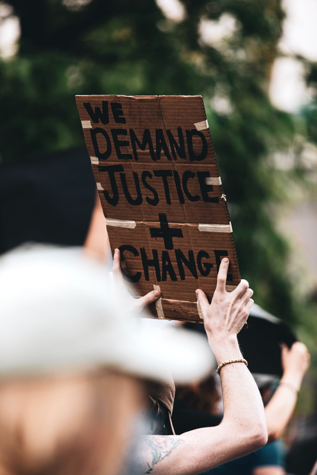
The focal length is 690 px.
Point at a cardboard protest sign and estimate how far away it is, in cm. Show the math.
Location: (161, 196)
Edge pixels: (129, 97), (199, 319)
Size in pixels = sqrt((199 - 129)^2 + (319 - 97)^2) = 233 px
True size: about 54.0 cm
Distance from the camera = focal length * true size / size in pixels = 690 * 54.0 / 233 = 159.9 cm
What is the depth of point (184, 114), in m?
1.486
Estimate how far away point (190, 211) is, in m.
1.569
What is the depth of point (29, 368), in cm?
119.4
